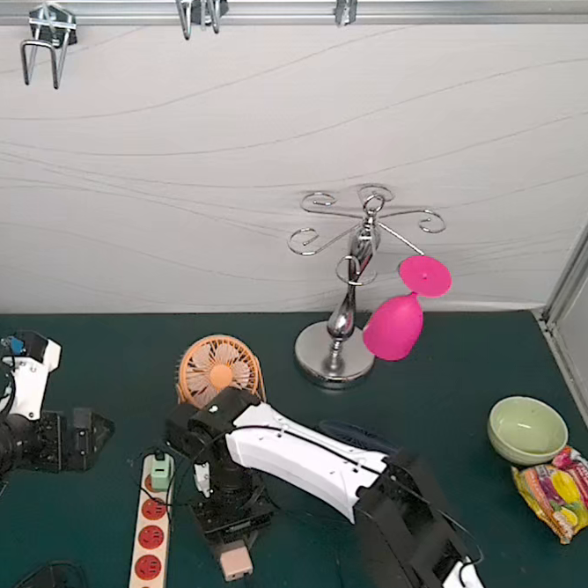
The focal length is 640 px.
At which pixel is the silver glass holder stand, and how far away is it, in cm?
(334, 354), 116.2 cm
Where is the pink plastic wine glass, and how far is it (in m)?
(393, 327), 0.999 m
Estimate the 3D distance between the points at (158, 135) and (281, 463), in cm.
57.5
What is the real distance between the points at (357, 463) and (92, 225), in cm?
67.8
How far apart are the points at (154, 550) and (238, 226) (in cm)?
56.6
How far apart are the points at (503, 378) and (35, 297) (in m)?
0.877
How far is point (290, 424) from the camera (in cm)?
70.5
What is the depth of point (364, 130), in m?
0.986
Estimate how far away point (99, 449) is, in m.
0.714
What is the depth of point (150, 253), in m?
1.161
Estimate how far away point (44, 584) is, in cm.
87.0
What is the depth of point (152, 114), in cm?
97.3
